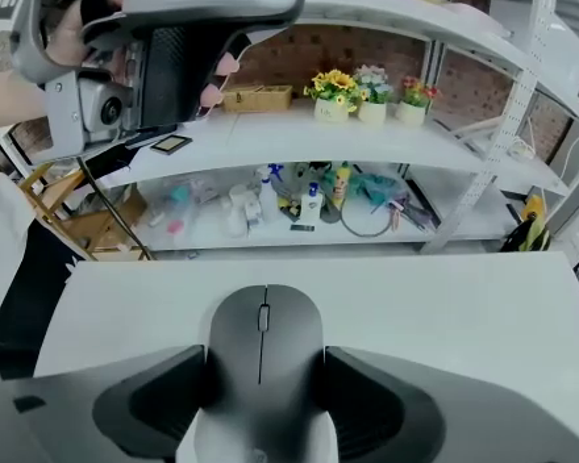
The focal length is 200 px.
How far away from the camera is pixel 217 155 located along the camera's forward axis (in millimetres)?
566

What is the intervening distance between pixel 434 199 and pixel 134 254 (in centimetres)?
168.4

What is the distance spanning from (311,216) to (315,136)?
38.4 centimetres

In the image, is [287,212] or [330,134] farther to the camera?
[287,212]

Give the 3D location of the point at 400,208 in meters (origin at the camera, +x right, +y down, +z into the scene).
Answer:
(0.583, -0.125, 0.992)

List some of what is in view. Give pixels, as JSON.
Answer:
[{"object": "grey computer mouse", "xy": [263, 346]}]

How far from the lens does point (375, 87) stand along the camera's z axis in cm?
59.6

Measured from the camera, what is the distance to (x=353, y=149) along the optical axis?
595 millimetres

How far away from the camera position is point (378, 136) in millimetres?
646

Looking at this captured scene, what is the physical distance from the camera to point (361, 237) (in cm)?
93.3

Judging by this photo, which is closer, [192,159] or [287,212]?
[192,159]

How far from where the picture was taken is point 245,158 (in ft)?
1.91

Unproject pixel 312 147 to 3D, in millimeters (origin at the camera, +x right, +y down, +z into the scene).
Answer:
(72, -251, 583)

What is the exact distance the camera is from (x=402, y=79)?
2.828ft

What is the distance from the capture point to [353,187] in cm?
108.2

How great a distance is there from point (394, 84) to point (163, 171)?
1169 millimetres

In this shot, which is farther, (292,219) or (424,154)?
(292,219)

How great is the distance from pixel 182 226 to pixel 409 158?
0.97 metres
